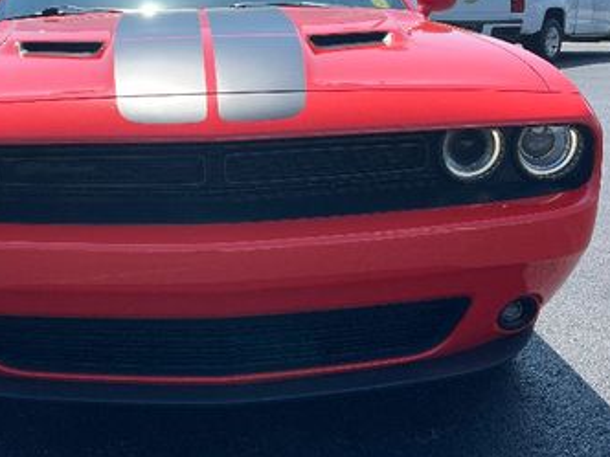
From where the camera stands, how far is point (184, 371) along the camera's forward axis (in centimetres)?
214

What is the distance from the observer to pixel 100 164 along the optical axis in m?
2.06

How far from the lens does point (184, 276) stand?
2.00 metres

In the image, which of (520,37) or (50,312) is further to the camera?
(520,37)

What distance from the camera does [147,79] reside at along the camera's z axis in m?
2.13

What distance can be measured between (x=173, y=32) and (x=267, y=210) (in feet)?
2.32

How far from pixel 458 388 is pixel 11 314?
4.93 feet

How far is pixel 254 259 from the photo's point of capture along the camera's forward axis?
79.4 inches

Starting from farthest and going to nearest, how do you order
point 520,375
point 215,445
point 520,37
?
point 520,37 → point 520,375 → point 215,445

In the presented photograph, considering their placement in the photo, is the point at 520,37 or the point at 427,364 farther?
the point at 520,37

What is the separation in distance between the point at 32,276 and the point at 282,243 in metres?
0.54

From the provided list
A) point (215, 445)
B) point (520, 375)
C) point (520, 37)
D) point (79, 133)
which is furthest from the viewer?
point (520, 37)

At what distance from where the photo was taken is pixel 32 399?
218cm

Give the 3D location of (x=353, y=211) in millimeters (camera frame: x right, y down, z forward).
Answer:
(106, -37, 2135)

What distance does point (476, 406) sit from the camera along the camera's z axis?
115 inches

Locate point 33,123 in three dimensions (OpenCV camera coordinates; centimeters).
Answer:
(-58, -22, 202)

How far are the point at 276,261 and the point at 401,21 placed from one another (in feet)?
4.47

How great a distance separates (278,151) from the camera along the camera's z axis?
6.86 ft

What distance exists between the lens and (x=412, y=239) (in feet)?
6.94

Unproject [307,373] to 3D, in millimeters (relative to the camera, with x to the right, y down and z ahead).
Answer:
(5, 330, 2192)

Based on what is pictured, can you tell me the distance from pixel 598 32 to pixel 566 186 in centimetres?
1550

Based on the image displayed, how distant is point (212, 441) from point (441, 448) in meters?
0.63

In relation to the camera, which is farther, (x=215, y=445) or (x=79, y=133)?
(x=215, y=445)
